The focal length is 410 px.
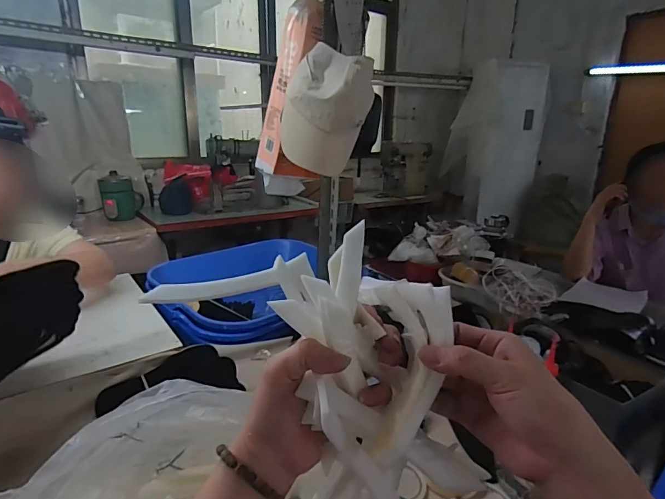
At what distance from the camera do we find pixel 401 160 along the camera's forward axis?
113.16 inches

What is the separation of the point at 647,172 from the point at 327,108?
1.133 metres

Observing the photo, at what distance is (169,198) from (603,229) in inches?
77.80

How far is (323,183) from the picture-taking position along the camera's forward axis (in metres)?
0.963

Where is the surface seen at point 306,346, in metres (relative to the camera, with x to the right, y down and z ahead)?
(-0.018, 0.068, 0.292)

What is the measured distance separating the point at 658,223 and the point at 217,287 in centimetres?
146.4

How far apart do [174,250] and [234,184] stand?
0.494 m

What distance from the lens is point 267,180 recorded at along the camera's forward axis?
99.9cm

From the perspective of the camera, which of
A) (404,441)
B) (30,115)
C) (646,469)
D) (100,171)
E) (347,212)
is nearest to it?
(404,441)

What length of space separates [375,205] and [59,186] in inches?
73.24

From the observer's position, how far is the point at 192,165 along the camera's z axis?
2400 millimetres

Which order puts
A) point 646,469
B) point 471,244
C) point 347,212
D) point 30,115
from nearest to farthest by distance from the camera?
point 646,469 → point 471,244 → point 30,115 → point 347,212

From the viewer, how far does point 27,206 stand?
1124 millimetres

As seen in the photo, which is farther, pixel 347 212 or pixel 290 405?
pixel 347 212

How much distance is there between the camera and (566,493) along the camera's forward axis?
0.256 m

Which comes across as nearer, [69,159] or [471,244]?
[471,244]

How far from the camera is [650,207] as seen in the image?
1.280 metres

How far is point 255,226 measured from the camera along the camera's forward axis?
7.919 ft

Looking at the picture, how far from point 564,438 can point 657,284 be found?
1.392m

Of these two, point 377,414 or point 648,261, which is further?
point 648,261

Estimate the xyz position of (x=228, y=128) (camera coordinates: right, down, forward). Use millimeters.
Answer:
(-579, -675, 2298)

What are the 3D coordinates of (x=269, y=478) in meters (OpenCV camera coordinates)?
(-0.046, 0.166, 0.299)

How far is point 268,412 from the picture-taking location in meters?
0.292
